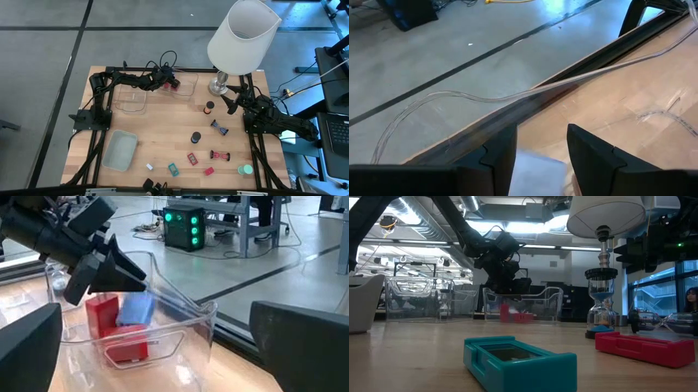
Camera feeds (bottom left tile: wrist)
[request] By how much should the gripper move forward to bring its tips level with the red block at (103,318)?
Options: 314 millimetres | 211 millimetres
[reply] 314 millimetres
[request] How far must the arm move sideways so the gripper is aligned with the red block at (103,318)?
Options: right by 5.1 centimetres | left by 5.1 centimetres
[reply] left by 5.1 centimetres
